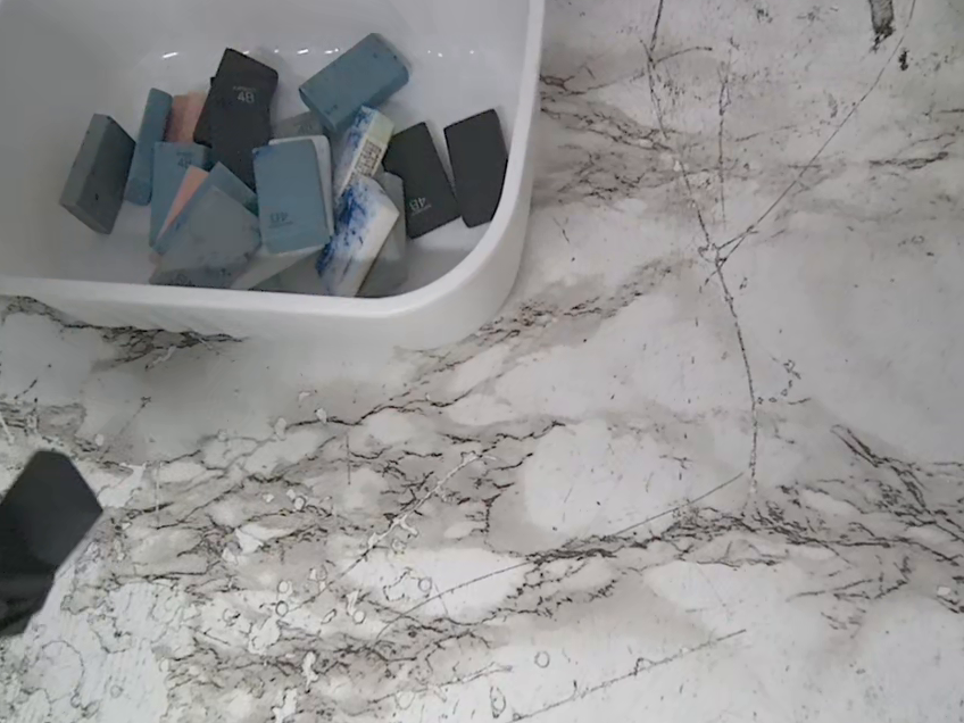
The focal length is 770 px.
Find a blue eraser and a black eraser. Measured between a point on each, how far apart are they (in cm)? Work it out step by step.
Blue eraser: pixel (368, 74), depth ≈ 35.2 cm
Black eraser: pixel (429, 197), depth ≈ 33.6 cm
Gap in the image plane ≈ 6.5 cm
Depth gap = 35.2 − 33.6 = 1.6 cm
Straight-line distance = √(gap in the image plane² + depth gap²) = √(6.5² + 1.6²) = 6.7 cm
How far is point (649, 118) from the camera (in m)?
0.34
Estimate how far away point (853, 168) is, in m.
0.32
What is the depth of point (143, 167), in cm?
36.2
